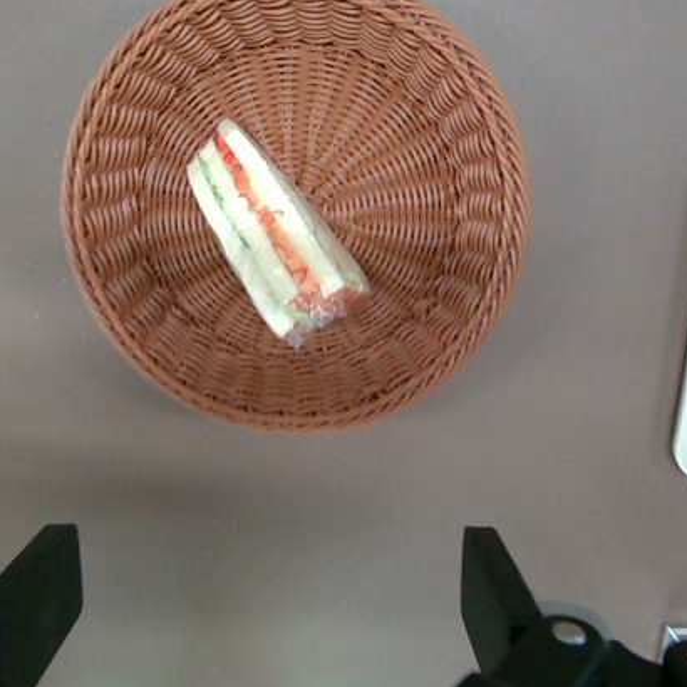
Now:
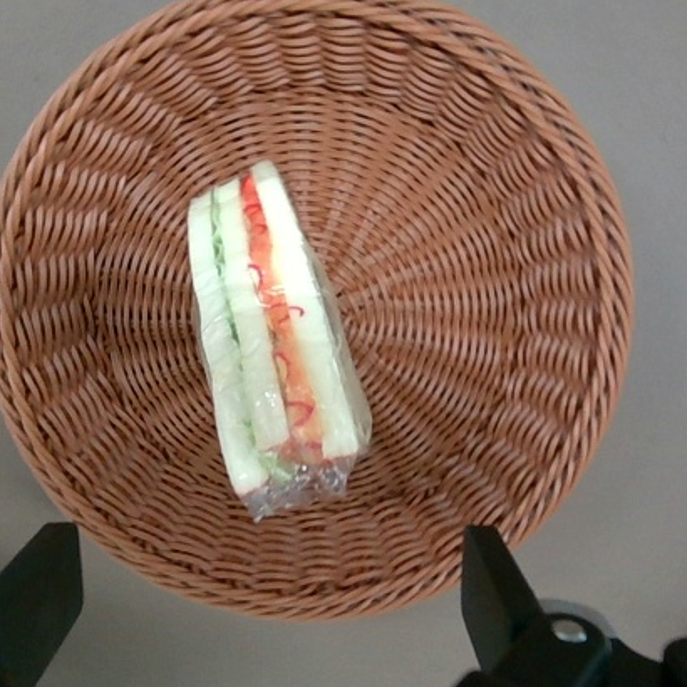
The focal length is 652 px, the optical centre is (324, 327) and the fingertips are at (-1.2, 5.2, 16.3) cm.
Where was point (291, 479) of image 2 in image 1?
[310, 317]
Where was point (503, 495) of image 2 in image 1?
[476, 289]
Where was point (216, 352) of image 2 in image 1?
[238, 258]
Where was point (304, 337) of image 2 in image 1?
[287, 228]
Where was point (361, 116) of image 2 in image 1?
[279, 59]
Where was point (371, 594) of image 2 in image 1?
[408, 387]
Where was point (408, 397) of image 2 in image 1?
[389, 247]
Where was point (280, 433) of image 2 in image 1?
[292, 290]
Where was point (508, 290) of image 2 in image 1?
[432, 143]
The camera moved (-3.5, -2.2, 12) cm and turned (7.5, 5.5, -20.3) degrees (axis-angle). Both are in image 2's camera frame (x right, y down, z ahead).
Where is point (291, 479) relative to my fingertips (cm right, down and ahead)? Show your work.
Match in image 1: (310, 317)
Lens distortion: small
Corrected for the turn = (310, 317) rotated by (-7.5, -5.5, 20.3) degrees = (237, 386)
Parallax in y = 386 - 479 = -93 px
Pixels from centre = 386 - 327 = 59 px
Depth = (focal length · move down - pixels from centre · move ahead) / parallax = (652 · (-2.2) - 59 · 12) / (-93) = (-1434.4 - 708) / (-93) = -2142.4 / (-93) = 23.0 cm
Right of the camera = (x - centre x) · depth / focal length = (291 - 324) · 23.0 / 652 = -1.2 cm
Down from the camera = (y - centre y) · depth / focal length = (479 - 327) · 23.0 / 652 = 5.4 cm
From the fingertips = (right, down, depth) - fingertips = (-1.2, 5.4, 23.0) - (-1.2, 5.2, 16.3) = (0.0, 0.2, 6.7) cm
Between the fingers? no
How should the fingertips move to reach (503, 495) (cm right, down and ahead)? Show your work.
Match in image 1: (476, 289)
Lens distortion: small
Corrected for the turn = (476, 289) rotated by (-7.5, -5.5, 20.3) degrees = (402, 416)
Parallax in x = 402 - 503 = -101 px
Pixels from centre = 402 - 324 = 78 px
Depth = (focal length · move right - pixels from centre · move ahead) / parallax = (652 · (-3.5) - 78 · 12) / (-101) = (-2282 - 936) / (-101) = -3218 / (-101) = 31.9 cm
Right of the camera = (x - centre x) · depth / focal length = (503 - 324) · 31.9 / 652 = 8.8 cm
Down from the camera = (y - centre y) · depth / focal length = (495 - 327) · 31.9 / 652 = 8.2 cm
From the fingertips = (right, down, depth) - fingertips = (8.8, 8.2, 31.9) - (-1.2, 5.2, 16.3) = (10.0, 3.0, 15.6) cm
Between the fingers? no
